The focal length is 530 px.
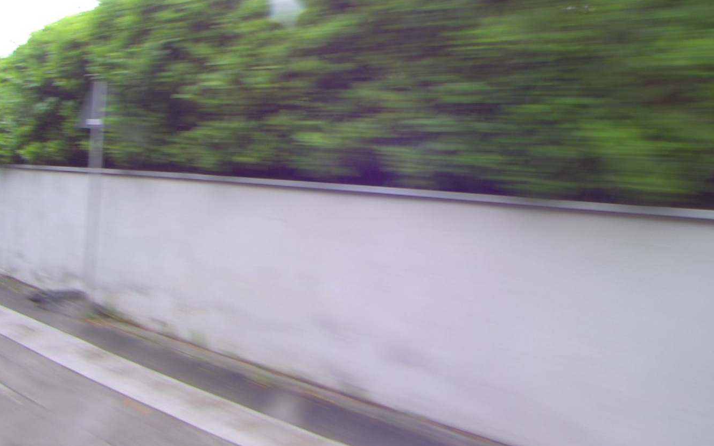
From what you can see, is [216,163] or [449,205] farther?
[216,163]

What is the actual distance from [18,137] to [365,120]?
248 inches

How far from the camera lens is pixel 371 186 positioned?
196 inches

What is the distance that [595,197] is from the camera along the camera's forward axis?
397 cm

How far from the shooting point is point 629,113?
129 inches

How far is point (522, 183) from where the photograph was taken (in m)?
3.63

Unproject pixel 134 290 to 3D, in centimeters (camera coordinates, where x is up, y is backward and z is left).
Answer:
(-76, -632, 257)

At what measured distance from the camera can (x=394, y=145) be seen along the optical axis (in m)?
4.36

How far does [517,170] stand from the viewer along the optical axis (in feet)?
11.8

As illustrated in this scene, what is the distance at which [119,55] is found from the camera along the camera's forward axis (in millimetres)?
5658

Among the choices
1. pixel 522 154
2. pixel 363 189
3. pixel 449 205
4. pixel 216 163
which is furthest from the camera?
pixel 216 163

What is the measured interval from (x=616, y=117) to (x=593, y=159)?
0.29 meters

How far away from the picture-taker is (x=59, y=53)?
22.3 ft

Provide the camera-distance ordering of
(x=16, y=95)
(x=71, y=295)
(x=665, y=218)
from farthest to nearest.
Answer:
(x=16, y=95)
(x=71, y=295)
(x=665, y=218)

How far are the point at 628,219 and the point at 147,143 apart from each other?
5070 millimetres

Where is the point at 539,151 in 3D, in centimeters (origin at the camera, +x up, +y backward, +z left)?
(46, -352, -123)

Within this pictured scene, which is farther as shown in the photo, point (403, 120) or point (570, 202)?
point (403, 120)

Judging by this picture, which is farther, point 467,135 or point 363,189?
point 363,189

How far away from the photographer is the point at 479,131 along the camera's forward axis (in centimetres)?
431

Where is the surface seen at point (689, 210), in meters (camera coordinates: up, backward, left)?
(0.08, -3.46, -2.25)

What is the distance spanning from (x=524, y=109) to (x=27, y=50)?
7136 mm

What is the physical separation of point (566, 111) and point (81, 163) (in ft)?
25.5

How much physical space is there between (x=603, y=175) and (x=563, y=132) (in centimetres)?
39
